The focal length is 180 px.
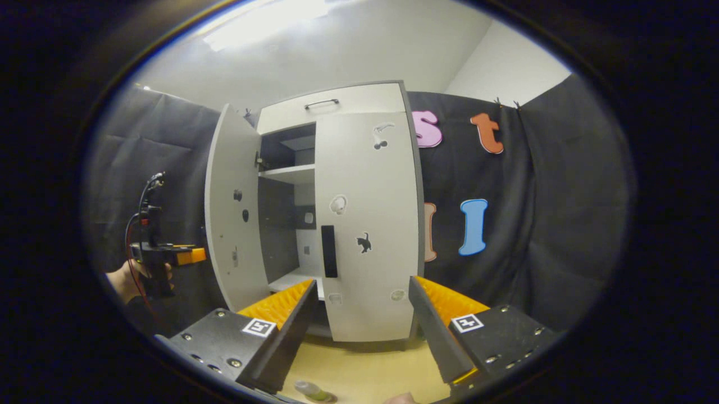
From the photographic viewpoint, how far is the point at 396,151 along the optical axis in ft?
1.460

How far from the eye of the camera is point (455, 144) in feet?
2.469

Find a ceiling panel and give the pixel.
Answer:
(264,22)

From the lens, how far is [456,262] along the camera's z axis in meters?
0.776

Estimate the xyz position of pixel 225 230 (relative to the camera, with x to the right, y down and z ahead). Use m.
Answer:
(-0.345, 0.070, 0.364)

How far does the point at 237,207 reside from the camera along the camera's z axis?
417 millimetres

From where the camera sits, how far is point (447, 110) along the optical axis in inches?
29.48

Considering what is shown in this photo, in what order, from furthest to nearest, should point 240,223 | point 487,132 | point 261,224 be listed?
point 487,132 → point 261,224 → point 240,223

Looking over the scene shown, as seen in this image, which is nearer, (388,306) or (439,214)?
(388,306)

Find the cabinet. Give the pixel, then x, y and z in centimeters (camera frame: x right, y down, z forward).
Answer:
(359, 185), at (-0.1, -6.0, 45.1)

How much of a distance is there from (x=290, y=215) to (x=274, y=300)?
0.679 m

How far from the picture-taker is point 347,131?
45.1cm

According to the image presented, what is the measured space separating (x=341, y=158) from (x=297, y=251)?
55.3cm

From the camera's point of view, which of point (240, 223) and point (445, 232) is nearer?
point (240, 223)

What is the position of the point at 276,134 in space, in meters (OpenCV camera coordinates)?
(-0.295, -0.287, 0.537)

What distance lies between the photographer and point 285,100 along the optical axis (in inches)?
20.16

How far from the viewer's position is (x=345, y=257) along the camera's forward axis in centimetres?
45.4

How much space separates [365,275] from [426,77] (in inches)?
94.97

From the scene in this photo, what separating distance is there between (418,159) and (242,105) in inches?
49.46
